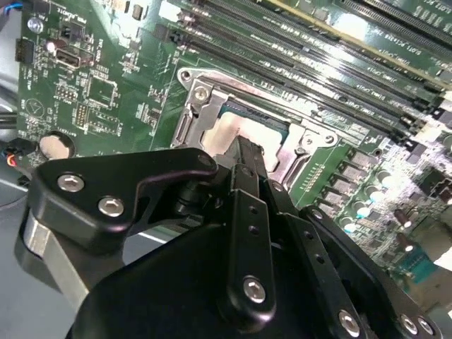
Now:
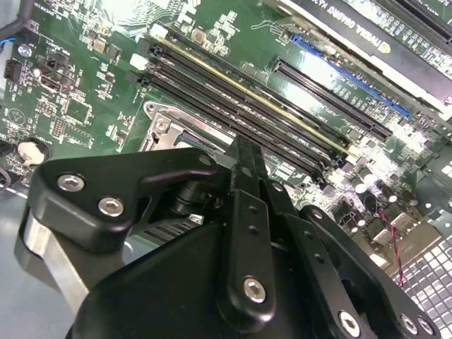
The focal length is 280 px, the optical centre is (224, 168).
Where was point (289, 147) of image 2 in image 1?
[360, 103]
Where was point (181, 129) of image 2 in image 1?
[226, 96]
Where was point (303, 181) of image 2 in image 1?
[378, 147]
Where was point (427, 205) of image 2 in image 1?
out of view
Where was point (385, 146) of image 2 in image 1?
out of view
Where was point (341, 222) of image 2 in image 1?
[433, 193]
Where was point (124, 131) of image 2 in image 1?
[157, 109]
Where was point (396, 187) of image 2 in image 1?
out of view
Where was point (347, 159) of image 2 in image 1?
[442, 107]
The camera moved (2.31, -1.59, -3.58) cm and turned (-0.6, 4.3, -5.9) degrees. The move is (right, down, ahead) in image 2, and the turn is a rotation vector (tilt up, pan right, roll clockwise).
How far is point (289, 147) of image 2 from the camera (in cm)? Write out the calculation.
Same point in image 1: (360, 103)
Lens distortion: small
With the camera's turn undone = (360, 103) rotated by (0.6, -4.3, 5.9) degrees = (341, 115)
Parallax in x = 341 - 289 = 52 px
Pixels from centre = 341 - 224 = 117 px
Depth = (focal length · move right - pixels from centre · move ahead) / parallax = (280 · 2.31 - 117 · (-3.58)) / 52 = (646.8 - (-418.86)) / 52 = 1065.66 / 52 = 20.5 cm
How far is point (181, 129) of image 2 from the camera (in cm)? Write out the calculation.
Same point in image 1: (226, 96)
Lens distortion: small
With the camera's turn undone = (226, 96) rotated by (0.6, -4.3, 5.9) degrees = (213, 92)
Parallax in y = 92 - 129 = -37 px
Pixels from centre = 92 - 168 = -76 px
Depth = (focal length · move down - pixels from centre · move ahead) / parallax = (280 · (-1.59) - (-76) · (-3.58)) / (-37) = (-445.2 - 272.08) / (-37) = -717.28 / (-37) = 19.4 cm
